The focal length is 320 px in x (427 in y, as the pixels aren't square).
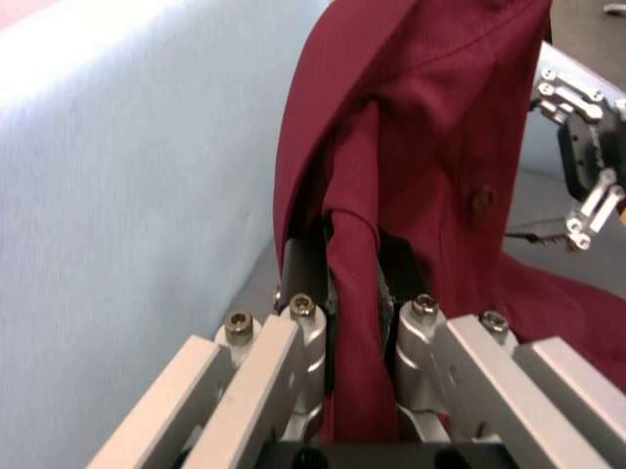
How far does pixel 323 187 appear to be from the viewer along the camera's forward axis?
0.13m

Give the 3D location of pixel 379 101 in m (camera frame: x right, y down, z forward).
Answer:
(0.027, -0.040, 0.127)

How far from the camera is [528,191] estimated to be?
1.893ft

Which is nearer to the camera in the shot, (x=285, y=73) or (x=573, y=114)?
(x=573, y=114)

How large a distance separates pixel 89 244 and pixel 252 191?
275mm

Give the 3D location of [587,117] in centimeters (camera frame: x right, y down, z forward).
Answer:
(27.2, -8.7, 30.9)

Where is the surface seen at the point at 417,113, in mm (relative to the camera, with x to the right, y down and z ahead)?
(44, -38, 131)

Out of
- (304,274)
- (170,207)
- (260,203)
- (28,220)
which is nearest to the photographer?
(304,274)

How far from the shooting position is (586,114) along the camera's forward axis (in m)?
0.31

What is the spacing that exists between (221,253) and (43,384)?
26.1 centimetres

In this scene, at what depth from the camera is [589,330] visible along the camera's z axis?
408 mm

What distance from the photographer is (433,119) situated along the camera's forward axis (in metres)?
0.13

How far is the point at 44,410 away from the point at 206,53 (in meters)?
0.38

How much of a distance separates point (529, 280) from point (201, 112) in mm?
490

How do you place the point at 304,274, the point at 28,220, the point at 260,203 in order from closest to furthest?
the point at 304,274 → the point at 28,220 → the point at 260,203

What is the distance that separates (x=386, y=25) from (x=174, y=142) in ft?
1.24

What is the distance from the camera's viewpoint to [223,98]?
478 mm

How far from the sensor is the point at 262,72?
1.761 ft

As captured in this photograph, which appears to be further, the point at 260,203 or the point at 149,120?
the point at 260,203

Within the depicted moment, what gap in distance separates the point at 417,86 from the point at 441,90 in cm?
1.2

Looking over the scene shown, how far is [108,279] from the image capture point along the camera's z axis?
379mm

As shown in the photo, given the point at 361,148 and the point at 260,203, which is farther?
the point at 260,203

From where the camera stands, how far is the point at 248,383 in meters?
0.07
